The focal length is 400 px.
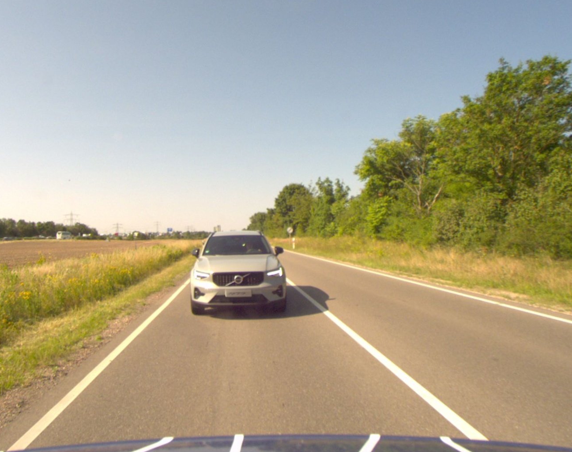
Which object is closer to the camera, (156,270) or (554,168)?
(554,168)

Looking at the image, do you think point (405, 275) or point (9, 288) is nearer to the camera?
point (9, 288)

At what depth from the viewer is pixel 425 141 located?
2862cm

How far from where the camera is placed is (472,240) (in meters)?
16.4

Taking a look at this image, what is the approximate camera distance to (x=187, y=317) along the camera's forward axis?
812 centimetres

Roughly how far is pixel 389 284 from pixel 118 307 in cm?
806

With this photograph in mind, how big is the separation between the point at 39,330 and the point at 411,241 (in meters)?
18.5

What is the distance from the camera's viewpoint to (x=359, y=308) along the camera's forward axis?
9004 millimetres

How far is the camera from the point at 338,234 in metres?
37.3

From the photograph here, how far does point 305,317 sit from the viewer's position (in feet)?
26.4

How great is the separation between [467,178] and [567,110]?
153 inches

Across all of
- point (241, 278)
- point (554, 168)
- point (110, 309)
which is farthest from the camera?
point (554, 168)

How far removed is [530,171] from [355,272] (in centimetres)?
693

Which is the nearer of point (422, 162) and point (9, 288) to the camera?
point (9, 288)

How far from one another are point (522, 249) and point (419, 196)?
33.1ft

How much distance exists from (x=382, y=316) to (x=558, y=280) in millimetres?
6130

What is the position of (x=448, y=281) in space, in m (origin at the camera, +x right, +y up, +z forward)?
(5.06, -1.79, 13.50)

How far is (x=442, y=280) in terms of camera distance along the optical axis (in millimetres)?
13781

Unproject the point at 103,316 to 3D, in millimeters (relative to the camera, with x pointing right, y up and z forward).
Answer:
(-3857, -1887, 7971)

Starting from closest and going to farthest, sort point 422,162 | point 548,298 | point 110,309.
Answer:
point 110,309, point 548,298, point 422,162

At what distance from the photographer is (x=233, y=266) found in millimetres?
7840

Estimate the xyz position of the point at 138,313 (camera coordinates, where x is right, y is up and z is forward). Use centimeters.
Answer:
(-325, -191, 838)

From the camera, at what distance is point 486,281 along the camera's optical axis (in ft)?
40.6
